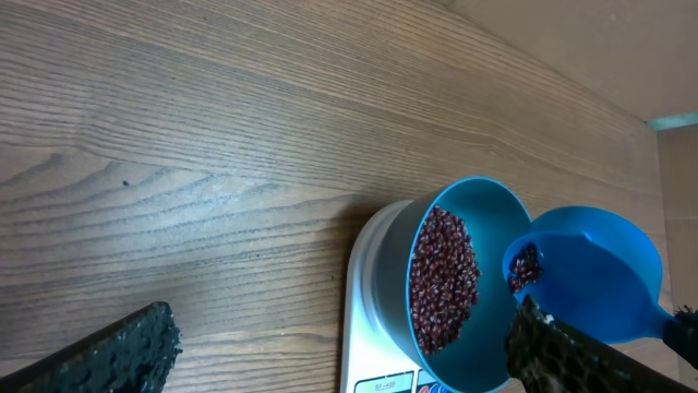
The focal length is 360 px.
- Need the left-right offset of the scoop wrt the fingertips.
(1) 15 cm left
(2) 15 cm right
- 2
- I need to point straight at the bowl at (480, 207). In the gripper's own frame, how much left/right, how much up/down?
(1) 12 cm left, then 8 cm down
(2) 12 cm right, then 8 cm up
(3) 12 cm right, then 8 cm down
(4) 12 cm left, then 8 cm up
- 3
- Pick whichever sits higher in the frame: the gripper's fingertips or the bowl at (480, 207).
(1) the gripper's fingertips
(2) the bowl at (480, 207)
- 2
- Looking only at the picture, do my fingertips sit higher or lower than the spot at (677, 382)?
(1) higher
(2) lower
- 1
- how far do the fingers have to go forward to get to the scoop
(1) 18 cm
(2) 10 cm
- 2
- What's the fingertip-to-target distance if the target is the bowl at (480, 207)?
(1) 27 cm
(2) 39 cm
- 1
